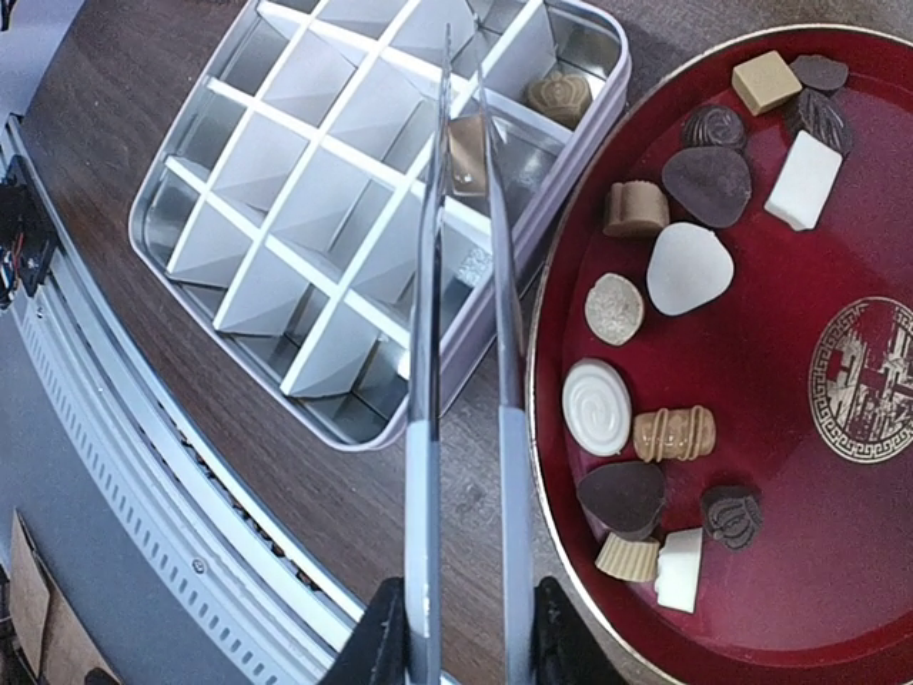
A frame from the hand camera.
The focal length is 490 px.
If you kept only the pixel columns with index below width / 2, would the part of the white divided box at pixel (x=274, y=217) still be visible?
Yes
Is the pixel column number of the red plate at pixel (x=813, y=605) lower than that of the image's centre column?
No
